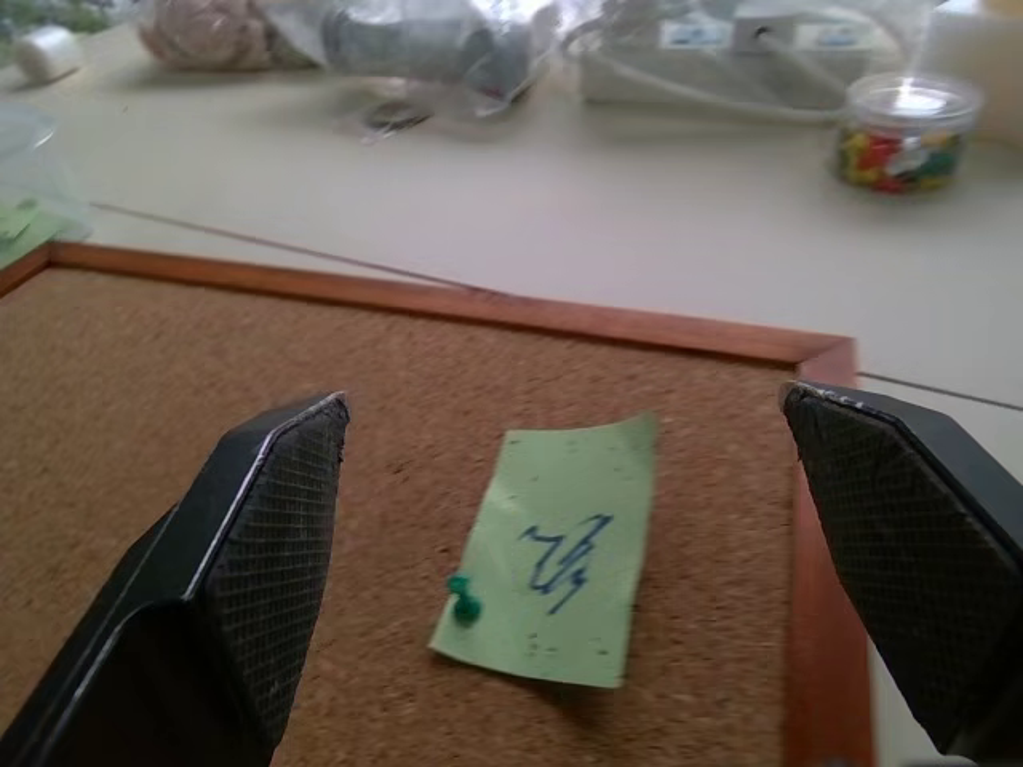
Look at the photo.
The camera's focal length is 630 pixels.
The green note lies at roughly 17.3 cm from the camera.
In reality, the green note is 4.9 cm wide.
